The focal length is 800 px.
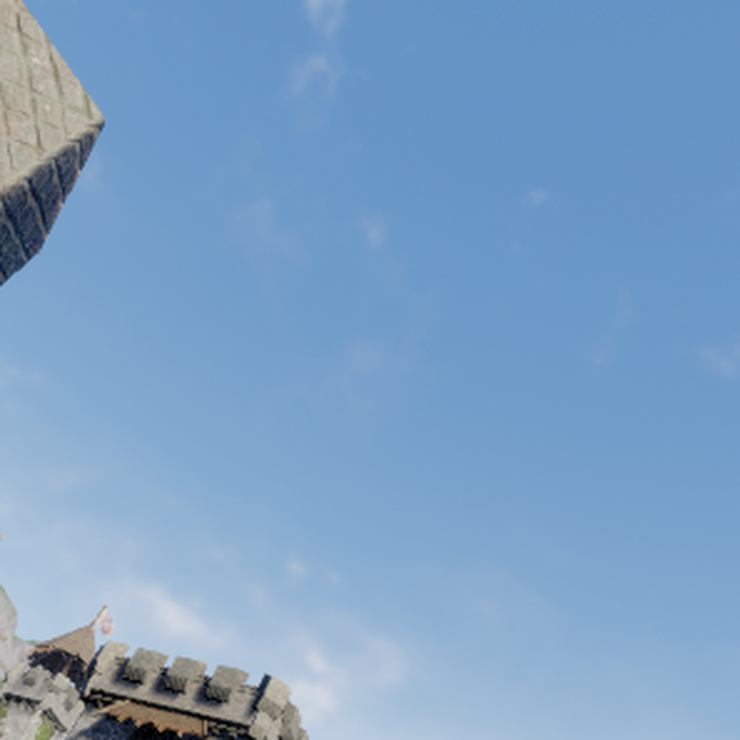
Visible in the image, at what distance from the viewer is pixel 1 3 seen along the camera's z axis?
498 centimetres

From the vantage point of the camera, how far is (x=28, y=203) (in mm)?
4751

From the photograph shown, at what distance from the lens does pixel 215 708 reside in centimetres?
4025

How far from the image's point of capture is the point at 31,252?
5.63 metres

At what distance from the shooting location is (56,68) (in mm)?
4969

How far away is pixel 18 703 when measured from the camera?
77.0 metres

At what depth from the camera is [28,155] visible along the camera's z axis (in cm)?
447
